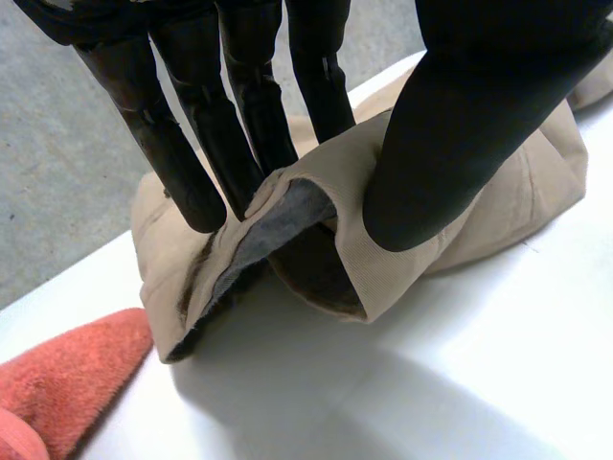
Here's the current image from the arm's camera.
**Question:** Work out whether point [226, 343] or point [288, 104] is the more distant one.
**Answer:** Point [288, 104] is further away.

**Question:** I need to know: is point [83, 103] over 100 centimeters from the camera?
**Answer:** no

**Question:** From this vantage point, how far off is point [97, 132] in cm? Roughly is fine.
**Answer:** Roughly 55 centimeters.

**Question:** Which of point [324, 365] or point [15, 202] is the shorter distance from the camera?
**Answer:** Should be point [324, 365].

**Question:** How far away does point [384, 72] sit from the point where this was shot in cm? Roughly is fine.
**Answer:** It's about 85 centimeters away.

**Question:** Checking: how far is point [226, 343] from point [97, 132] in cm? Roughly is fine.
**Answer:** Close to 48 centimeters.

